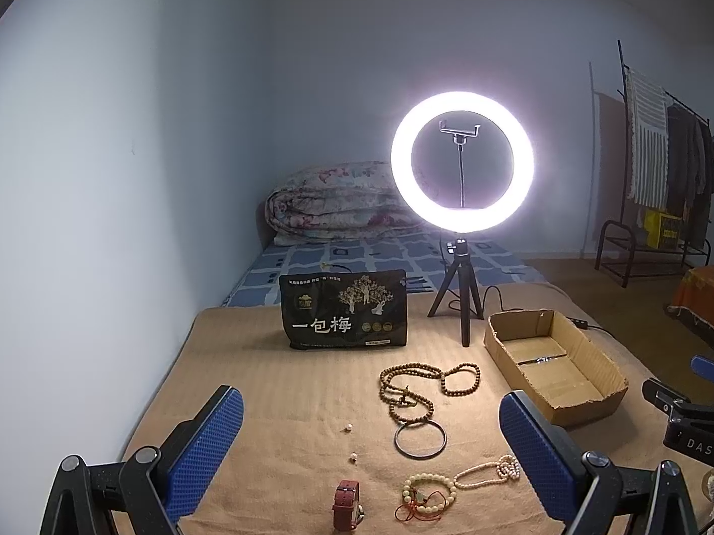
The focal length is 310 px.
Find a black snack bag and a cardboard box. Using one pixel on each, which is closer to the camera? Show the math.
Black snack bag: pixel (329, 310), depth ≈ 57.6 cm
Cardboard box: pixel (544, 356), depth ≈ 51.6 cm
Comparison: 51.6 < 57.6
Closer: cardboard box
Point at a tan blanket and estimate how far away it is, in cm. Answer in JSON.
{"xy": [261, 533], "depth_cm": 26.4}
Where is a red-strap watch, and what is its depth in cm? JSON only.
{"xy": [348, 513], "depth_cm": 26.0}
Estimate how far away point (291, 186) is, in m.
1.187
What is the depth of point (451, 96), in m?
0.427
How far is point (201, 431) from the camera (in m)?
0.080
